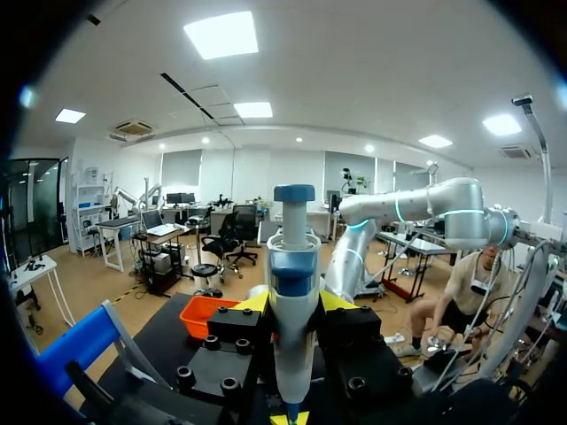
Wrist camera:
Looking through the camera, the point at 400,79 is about 1.39 metres away.
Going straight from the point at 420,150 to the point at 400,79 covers 2.95 metres.
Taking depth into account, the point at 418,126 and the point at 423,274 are 2.52 metres apart.
